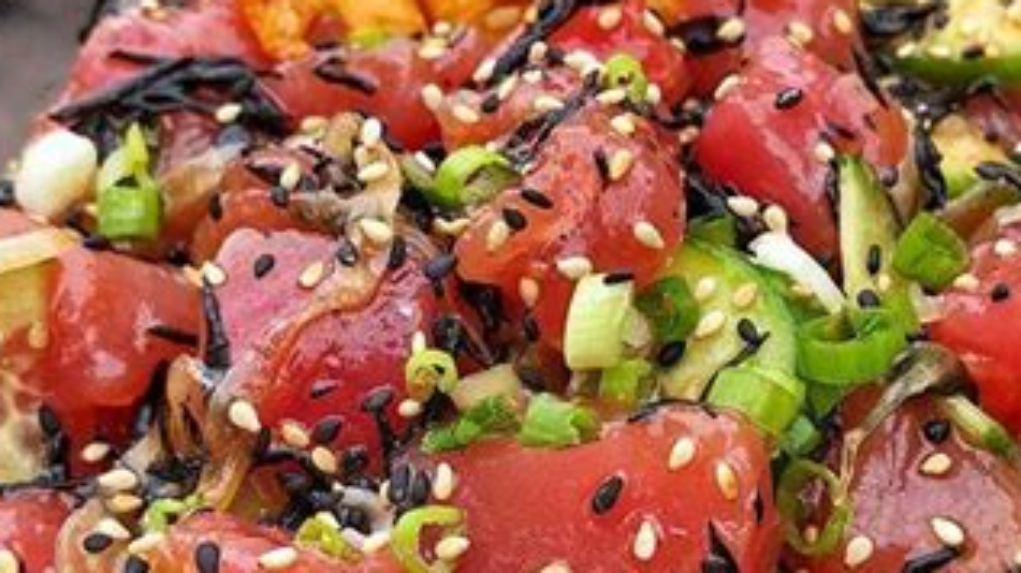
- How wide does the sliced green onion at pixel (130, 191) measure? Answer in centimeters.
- about 0.7 centimeters
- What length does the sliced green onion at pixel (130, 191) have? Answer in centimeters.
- about 1.3 centimeters
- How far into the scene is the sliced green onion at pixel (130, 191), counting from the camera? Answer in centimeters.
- about 31.0 centimeters
